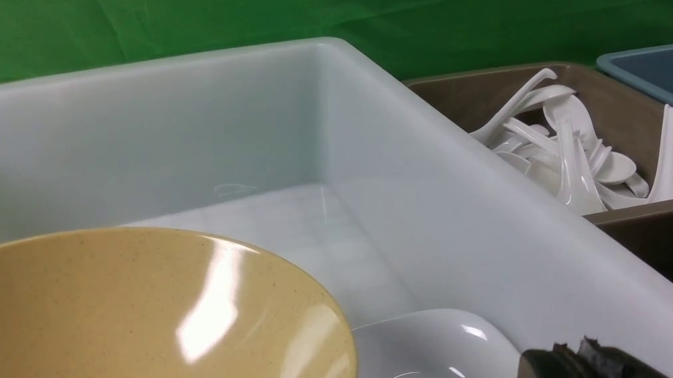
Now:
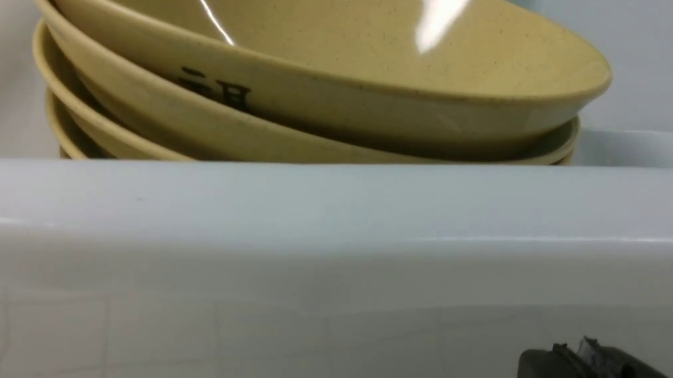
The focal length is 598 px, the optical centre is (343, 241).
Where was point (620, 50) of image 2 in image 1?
[393, 195]
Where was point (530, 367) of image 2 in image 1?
on the gripper
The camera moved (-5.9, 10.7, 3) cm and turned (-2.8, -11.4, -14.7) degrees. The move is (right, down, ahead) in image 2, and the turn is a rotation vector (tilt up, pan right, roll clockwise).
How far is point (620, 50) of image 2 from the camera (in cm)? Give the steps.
Match in image 1: (393, 195)
Lens distortion: small
Without the rotation = (393, 195) rotated by (2.8, 11.4, 14.7) degrees = (530, 194)
Parallax in y = 194 − 50 = 144 px
Pixels from centre = 194 − 241 = -47 px
Depth = (focal length × move down − pixels from centre × move ahead) ÷ parallax = (598 × 10.7 − (-47) × 3) ÷ 144 = (6398.6 − (-141)) ÷ 144 = 6539.6 ÷ 144 = 45.4 cm
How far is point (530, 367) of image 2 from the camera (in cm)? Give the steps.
Match in image 1: it moves with the camera, so can't triangulate
Depth by eye ≈ 11.1 cm
